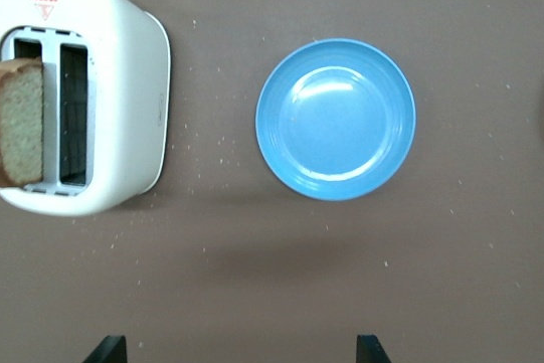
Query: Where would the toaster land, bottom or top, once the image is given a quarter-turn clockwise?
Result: top
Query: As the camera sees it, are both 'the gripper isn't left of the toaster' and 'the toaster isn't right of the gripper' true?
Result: yes
